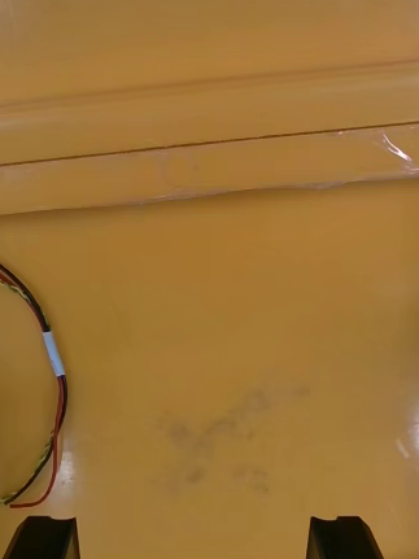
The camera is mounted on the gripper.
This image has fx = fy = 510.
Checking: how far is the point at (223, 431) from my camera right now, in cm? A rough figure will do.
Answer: Around 27 centimeters.
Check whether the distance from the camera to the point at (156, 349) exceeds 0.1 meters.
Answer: Yes
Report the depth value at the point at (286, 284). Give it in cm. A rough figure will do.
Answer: Approximately 24 centimeters.
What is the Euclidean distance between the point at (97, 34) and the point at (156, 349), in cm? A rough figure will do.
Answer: 14 centimeters or so.
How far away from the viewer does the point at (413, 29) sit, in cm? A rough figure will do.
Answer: It's roughly 21 centimeters from the lens.
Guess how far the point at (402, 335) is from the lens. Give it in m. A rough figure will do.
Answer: Maybe 0.25 meters.
